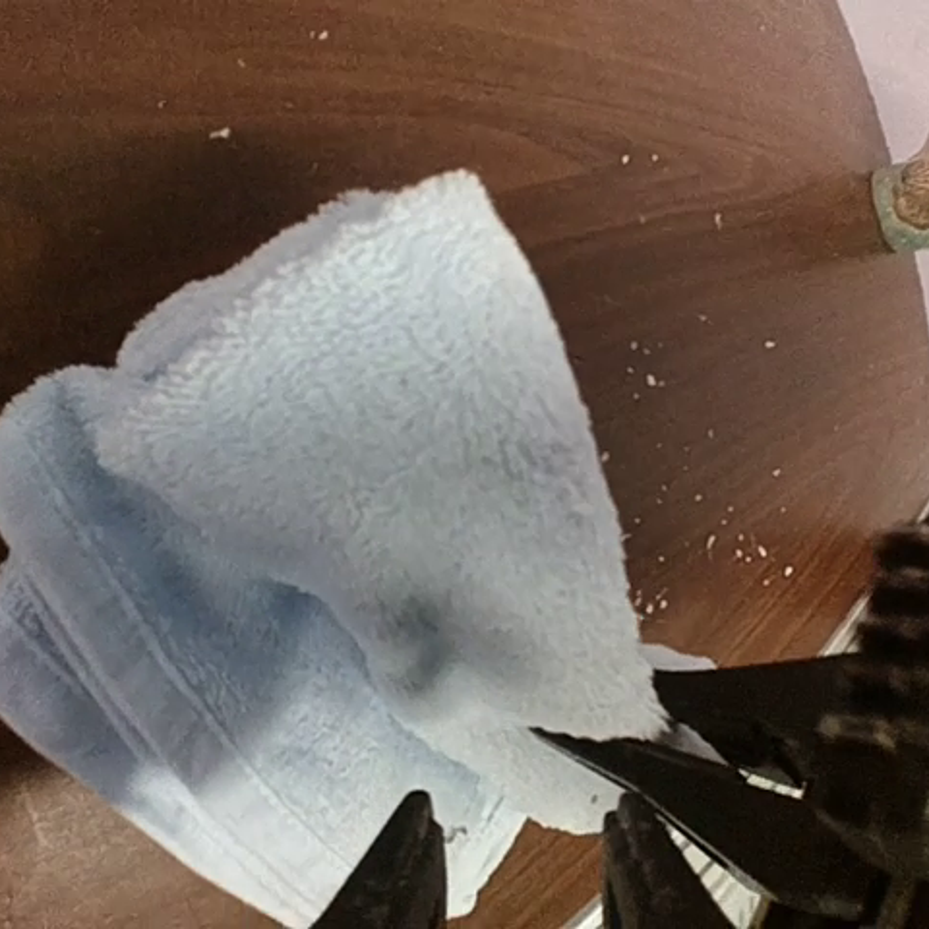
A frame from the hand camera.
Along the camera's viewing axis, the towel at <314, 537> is 4.1 inches out.
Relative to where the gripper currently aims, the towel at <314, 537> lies 1.4 inches left and 1.4 inches up.
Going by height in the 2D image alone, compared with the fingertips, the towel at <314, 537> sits higher.
